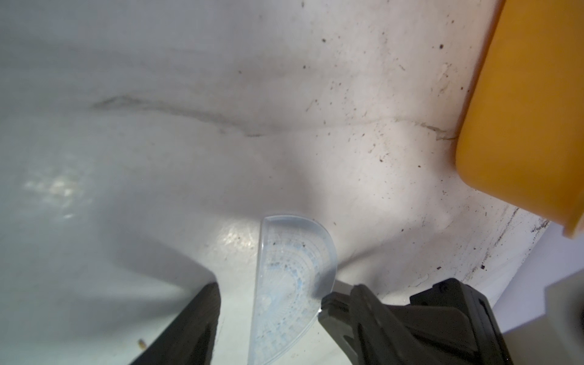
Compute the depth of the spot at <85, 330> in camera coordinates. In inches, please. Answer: 2.9 inches
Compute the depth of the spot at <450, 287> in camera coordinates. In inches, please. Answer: 5.7 inches
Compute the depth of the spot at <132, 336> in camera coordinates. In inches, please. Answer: 3.3 inches
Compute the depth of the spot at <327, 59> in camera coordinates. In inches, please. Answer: 3.3 inches
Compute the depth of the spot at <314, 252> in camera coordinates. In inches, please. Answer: 4.7 inches
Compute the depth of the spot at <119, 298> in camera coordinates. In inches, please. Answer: 3.0 inches
